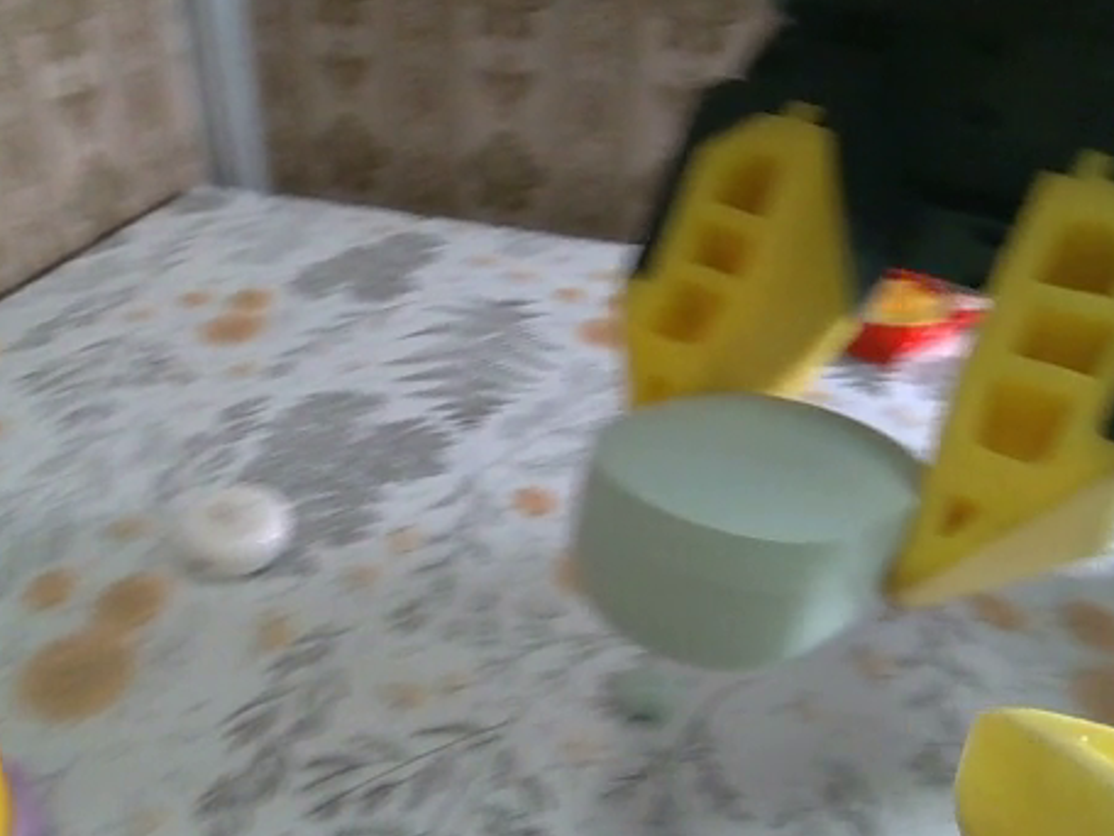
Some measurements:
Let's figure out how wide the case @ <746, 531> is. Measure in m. I'd say 0.043 m.
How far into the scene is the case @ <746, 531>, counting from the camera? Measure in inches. About 4.7 in from the camera.
